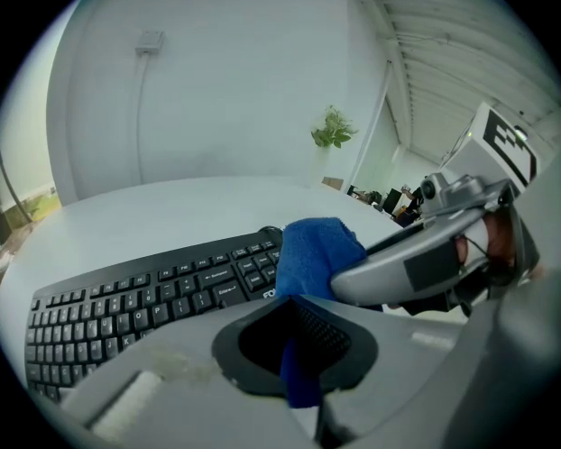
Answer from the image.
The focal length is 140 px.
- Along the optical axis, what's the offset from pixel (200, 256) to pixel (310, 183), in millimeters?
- Roughly 398 millimeters.
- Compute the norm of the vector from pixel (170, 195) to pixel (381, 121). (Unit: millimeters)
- Roughly 2967 millimeters in a straight line.
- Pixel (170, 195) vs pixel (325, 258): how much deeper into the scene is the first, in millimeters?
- 205 millimeters.
